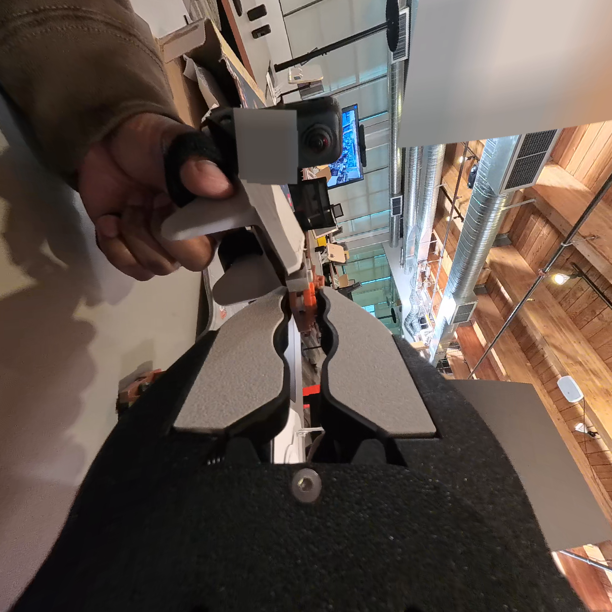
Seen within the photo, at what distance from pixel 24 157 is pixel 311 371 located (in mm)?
4655

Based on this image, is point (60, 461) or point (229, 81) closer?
point (60, 461)

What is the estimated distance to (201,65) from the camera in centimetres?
40.2

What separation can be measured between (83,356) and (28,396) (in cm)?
3.5

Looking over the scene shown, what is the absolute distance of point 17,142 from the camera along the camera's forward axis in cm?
16.1

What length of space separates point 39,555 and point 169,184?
7.99 inches

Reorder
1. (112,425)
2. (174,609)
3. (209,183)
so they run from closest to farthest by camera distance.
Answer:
(174,609), (209,183), (112,425)

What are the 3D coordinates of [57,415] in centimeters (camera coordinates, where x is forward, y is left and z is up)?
(15.3, 14.8, -6.5)

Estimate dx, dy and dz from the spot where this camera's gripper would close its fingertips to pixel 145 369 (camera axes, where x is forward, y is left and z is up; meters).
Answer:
(0.074, 0.136, -0.063)

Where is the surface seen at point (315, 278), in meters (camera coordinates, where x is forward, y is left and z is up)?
(0.138, -0.005, 0.015)

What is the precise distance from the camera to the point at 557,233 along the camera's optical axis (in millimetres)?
3022

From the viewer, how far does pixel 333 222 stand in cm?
236.2

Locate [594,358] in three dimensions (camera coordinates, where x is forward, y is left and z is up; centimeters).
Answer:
(280.9, -315.8, -57.7)

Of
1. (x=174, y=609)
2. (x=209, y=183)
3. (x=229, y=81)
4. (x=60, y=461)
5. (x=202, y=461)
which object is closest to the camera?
(x=174, y=609)

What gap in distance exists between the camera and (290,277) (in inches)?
4.44

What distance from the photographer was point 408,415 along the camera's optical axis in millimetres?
67

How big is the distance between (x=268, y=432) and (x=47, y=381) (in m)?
0.163

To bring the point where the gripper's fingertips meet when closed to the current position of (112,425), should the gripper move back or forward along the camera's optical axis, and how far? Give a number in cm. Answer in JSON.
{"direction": "forward", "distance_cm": 3.8}

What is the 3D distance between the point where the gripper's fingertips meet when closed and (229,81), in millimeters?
474

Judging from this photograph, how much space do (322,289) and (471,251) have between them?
13.226 ft

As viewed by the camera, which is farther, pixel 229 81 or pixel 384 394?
pixel 229 81

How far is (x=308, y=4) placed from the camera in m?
4.220

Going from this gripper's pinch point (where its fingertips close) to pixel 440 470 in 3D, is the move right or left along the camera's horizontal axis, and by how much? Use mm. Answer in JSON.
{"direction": "right", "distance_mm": 30}

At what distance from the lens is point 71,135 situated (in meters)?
0.160

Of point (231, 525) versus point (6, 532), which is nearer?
point (231, 525)

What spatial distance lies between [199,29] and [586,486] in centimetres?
100.6

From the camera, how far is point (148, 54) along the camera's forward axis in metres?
0.175
